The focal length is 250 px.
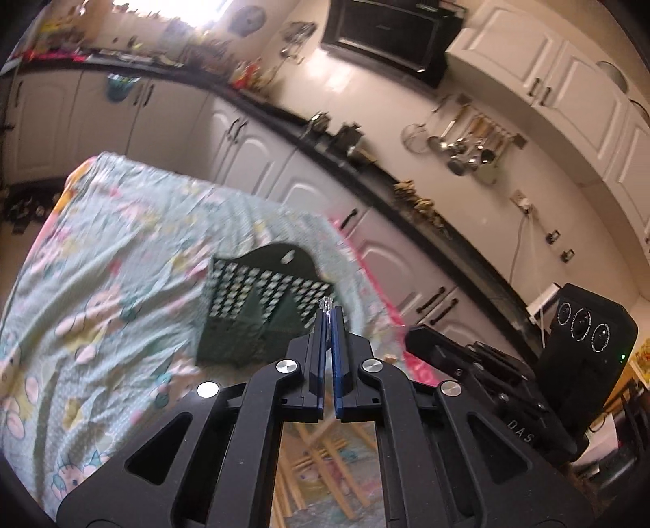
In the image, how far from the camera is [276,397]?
0.218 ft

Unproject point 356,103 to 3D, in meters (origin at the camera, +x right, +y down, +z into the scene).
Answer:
(0.195, -0.939, 1.301)

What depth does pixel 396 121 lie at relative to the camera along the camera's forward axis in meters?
1.211

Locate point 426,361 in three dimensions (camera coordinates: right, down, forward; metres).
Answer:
(0.063, 0.063, 0.137)

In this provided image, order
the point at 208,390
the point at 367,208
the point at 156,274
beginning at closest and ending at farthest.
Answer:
the point at 208,390, the point at 156,274, the point at 367,208

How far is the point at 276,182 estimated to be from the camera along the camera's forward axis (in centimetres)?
101.3

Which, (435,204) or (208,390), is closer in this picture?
(208,390)

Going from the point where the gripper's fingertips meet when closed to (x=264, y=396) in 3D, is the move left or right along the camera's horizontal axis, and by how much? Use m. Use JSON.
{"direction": "left", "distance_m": 0.017}

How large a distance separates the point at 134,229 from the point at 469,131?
4.650ft

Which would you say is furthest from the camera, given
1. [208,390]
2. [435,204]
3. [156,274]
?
[435,204]

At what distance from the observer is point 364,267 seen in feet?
2.412

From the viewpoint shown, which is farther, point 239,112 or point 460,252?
point 239,112

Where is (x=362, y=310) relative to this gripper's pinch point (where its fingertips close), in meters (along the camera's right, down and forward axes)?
(0.086, 0.081, 0.415)

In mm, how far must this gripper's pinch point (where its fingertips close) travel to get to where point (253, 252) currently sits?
170

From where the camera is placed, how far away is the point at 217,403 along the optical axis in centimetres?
6.0

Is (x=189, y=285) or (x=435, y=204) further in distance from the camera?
(x=435, y=204)

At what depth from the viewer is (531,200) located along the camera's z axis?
92.8 centimetres

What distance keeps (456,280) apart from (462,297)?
0.226 feet

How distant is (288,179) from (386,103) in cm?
80.0

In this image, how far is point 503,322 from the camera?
0.626m

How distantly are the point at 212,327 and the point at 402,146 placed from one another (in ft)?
4.350

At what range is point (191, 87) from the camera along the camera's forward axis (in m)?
1.028

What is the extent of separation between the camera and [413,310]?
80.8 centimetres

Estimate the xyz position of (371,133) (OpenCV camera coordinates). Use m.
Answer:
(0.270, -0.725, 1.299)

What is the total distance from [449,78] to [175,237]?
1.447m

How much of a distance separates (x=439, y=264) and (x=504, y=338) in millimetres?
353

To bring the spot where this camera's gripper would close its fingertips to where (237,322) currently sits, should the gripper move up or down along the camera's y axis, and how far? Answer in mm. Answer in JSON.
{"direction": "down", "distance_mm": 29}
